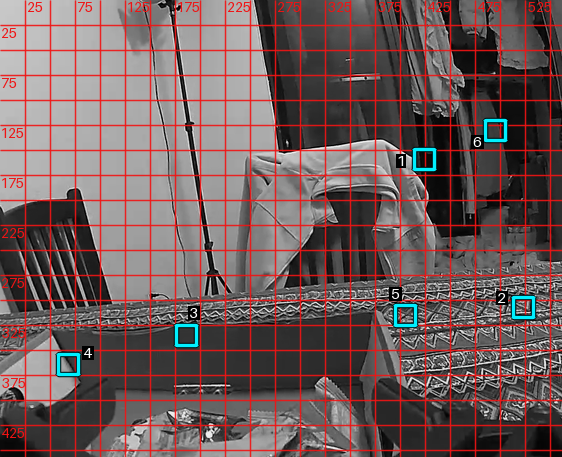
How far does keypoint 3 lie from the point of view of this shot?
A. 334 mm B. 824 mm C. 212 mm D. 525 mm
A
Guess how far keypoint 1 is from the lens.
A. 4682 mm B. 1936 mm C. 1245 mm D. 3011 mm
D
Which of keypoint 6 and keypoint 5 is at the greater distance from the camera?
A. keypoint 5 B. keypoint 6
B
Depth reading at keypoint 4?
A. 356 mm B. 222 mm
A
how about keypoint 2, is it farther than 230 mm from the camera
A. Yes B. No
A
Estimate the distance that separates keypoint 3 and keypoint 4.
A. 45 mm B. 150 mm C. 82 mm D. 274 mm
B
